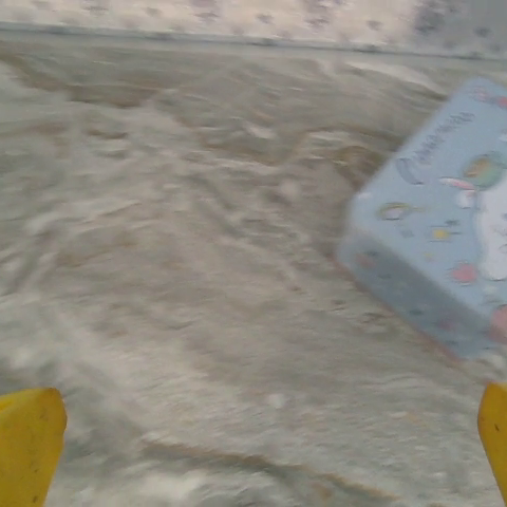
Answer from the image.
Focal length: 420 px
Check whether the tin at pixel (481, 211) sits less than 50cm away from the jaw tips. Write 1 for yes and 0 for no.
1
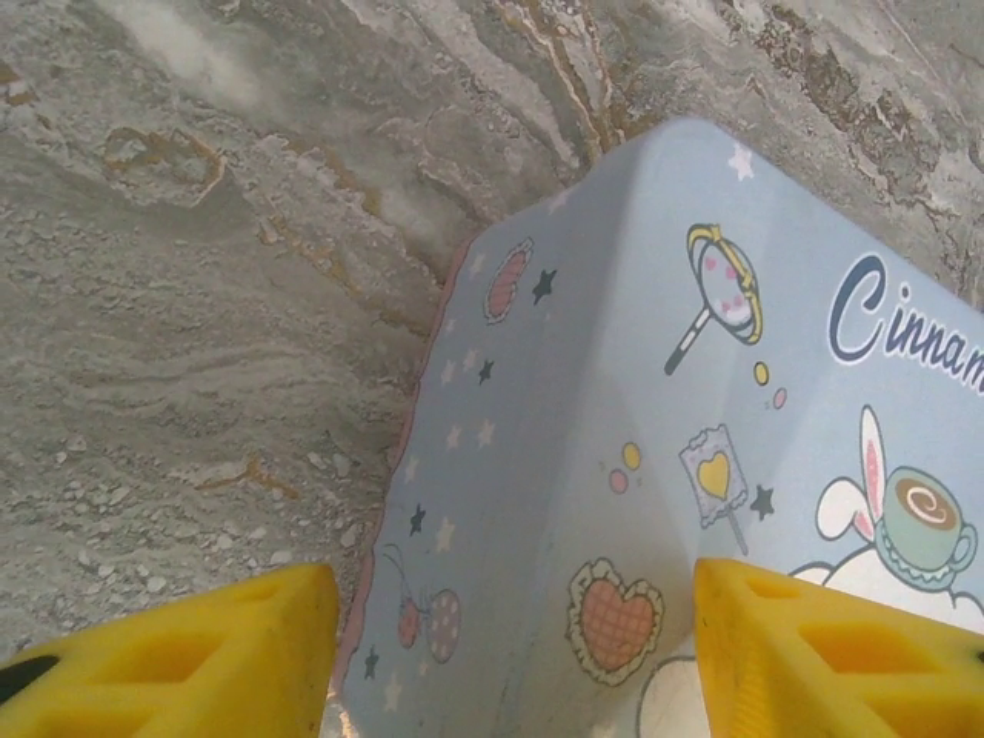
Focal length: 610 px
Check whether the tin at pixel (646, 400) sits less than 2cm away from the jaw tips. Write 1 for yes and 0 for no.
0
